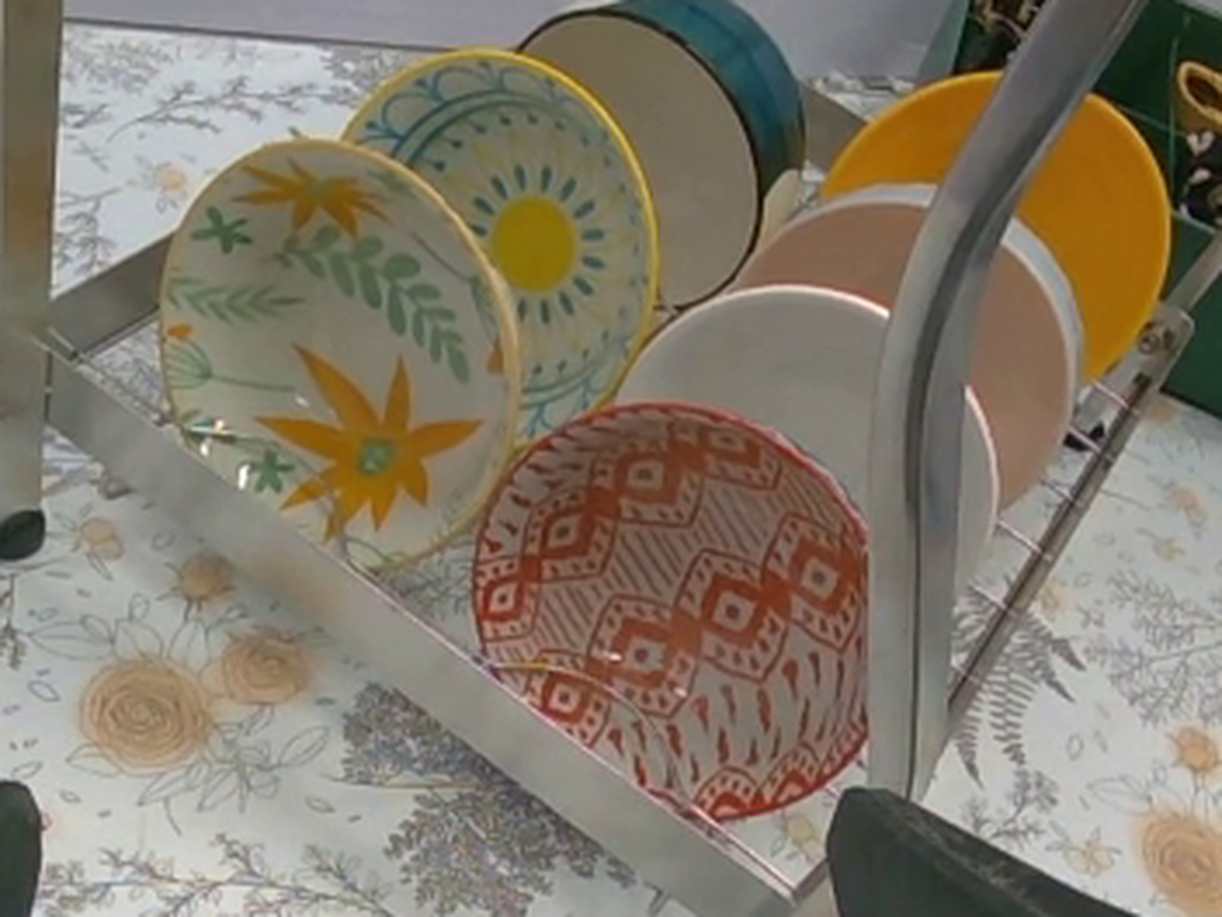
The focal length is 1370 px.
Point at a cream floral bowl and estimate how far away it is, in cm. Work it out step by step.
Pixel: (529, 158)
Endpoints: (441, 57), (622, 373)
Apparent span = √((622 - 441)² + (373 - 57)²) = 364 px
Real span ≈ 11.0 cm
Depth = focal length · real span / apparent span = 1370 · 11.0 / 364 = 41.4 cm
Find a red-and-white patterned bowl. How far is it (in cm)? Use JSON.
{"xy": [668, 571], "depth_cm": 39.6}
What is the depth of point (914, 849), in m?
0.127
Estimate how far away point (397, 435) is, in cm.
42.3
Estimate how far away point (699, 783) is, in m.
0.385
